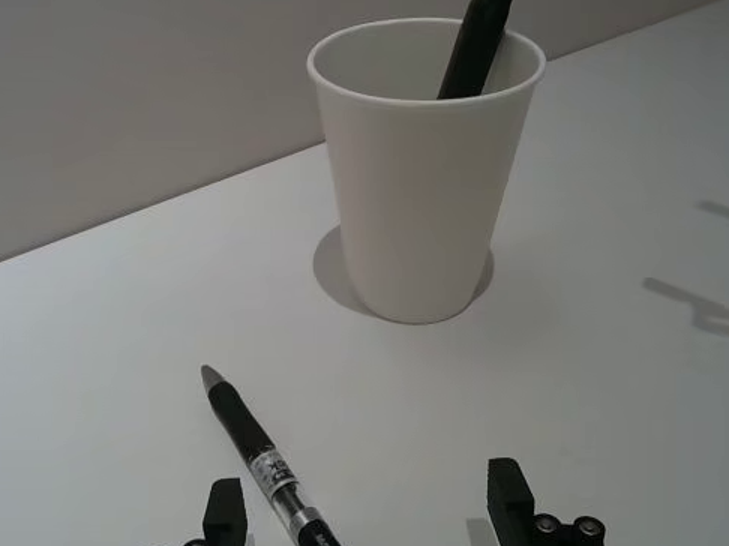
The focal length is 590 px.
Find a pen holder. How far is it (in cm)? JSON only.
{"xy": [423, 167], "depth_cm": 20.8}
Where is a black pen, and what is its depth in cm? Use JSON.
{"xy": [282, 489], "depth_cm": 20.1}
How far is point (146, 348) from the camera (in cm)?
26.7
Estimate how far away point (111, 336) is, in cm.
27.3
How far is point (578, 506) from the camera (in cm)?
20.4
